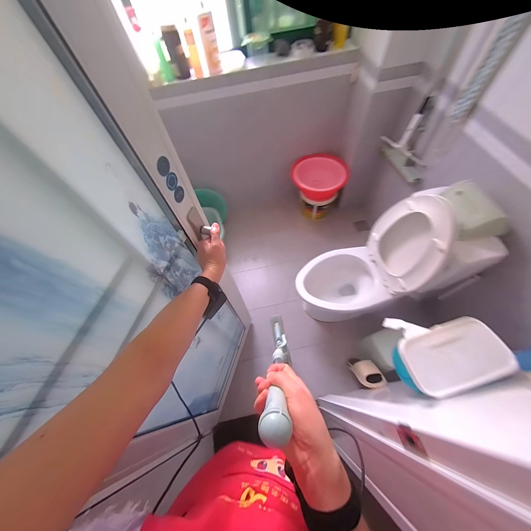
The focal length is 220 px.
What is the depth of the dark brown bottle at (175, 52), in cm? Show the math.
Endpoints: (166, 25), (185, 79)
Actual size ≈ 26.6 cm
Size in the image = √((185 - 166)² + (79 - 25)²) = 57 px
Distance = focal length × actual size / size in the image = 220 × 26.6 / 57 = 102.7 cm
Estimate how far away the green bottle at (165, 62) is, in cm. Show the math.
Endpoints: (156, 39), (170, 82)
Actual size ≈ 20.9 cm
Size in the image = √((170 - 156)² + (82 - 39)²) = 45 px
Distance = focal length × actual size / size in the image = 220 × 20.9 / 45 = 102.2 cm
